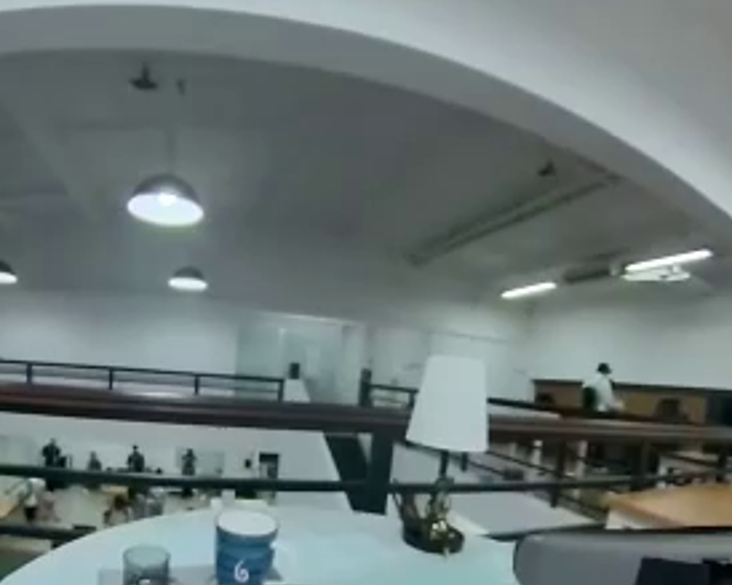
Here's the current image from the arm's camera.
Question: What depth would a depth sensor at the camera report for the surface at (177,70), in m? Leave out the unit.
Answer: 2.77

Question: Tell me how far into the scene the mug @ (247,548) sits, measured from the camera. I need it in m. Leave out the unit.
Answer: 0.36

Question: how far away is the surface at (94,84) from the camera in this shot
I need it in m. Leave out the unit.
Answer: 2.61

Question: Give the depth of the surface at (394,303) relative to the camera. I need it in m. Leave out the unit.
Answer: 7.27

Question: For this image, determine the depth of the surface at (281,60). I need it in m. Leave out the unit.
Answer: 1.36

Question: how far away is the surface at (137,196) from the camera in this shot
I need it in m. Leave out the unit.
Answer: 2.36

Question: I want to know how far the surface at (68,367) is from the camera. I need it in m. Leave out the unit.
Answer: 4.95

